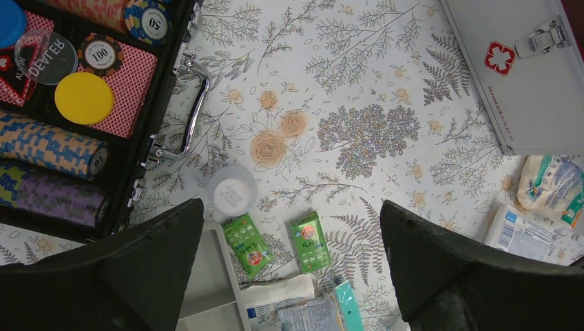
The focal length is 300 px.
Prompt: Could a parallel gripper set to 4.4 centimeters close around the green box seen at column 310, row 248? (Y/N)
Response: Y

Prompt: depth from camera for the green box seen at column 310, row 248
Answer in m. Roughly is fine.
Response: 0.33

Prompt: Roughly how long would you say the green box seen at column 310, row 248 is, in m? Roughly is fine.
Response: 0.06

